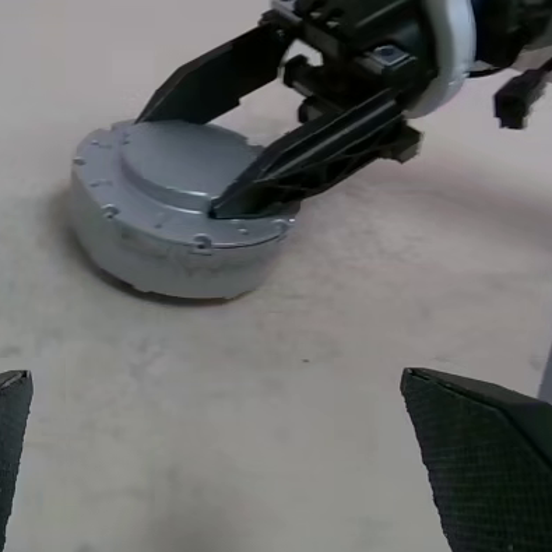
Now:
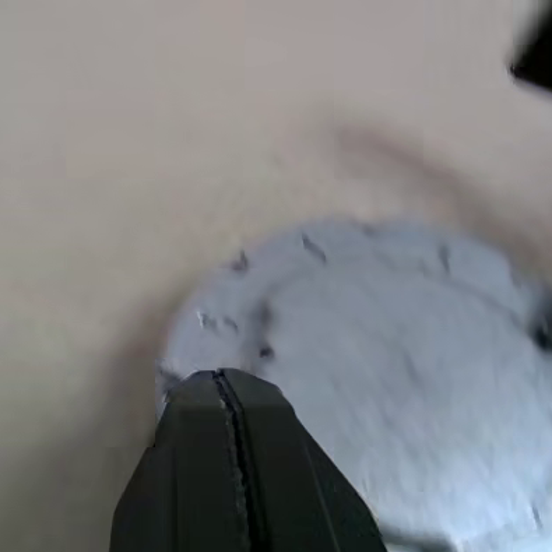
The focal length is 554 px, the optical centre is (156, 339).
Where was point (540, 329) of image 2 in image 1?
[266, 154]
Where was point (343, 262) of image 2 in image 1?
[155, 133]
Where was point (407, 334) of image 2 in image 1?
[186, 159]
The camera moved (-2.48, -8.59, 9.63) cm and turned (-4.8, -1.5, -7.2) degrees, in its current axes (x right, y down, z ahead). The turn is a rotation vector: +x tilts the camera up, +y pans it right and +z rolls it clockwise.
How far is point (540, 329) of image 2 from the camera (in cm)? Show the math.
In image 1: (266, 154)
Lens distortion: small
With the camera's turn undone = (266, 154) rotated by (4.8, 1.5, 7.2) degrees = (311, 117)
Disparity in x = 311 − 540 = -229 px
Pixels from centre = 311 − 156 = 155 px
Depth = (focal length × move right − pixels from centre × move ahead) ÷ disparity = (554 × (-2.48) − 155 × 9.63) ÷ (-229) = (-1373.92 − 1492.65) ÷ (-229) = -2866.57 ÷ (-229) = 12.5 cm
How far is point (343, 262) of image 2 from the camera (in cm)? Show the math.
In image 1: (155, 133)
Lens distortion: small
With the camera's turn undone = (155, 133) rotated by (4.8, 1.5, 7.2) degrees = (199, 81)
Disparity in y = 81 − 262 = -181 px
Pixels from centre = 81 − 339 = -258 px
Depth = (focal length × move down − pixels from centre × move ahead) ÷ disparity = (554 × (-8.59) − (-258) × 9.63) ÷ (-181) = (-4758.86 − (-2484.54)) ÷ (-181) = -2274.32 ÷ (-181) = 12.6 cm
